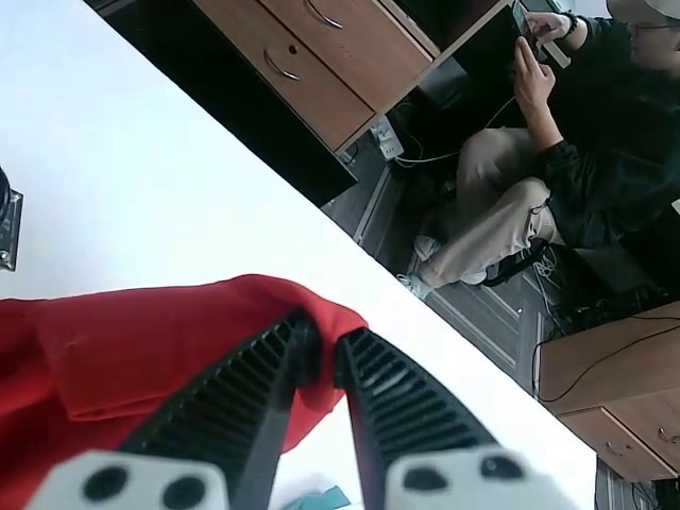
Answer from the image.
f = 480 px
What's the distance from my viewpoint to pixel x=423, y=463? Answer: 7.8 centimetres
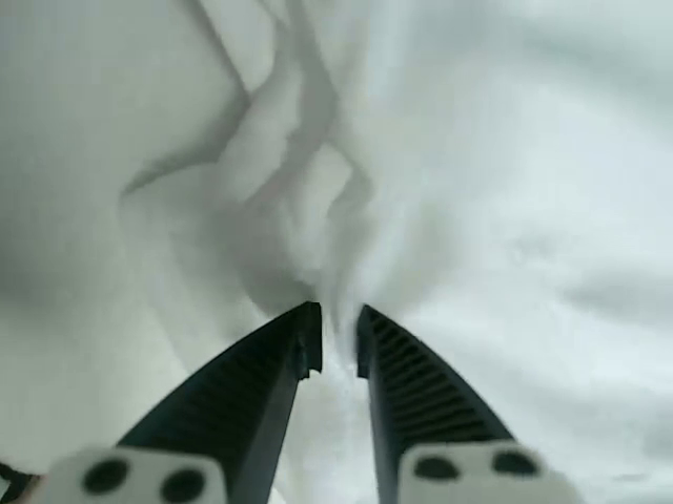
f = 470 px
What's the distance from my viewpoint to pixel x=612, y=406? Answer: 14.6 centimetres
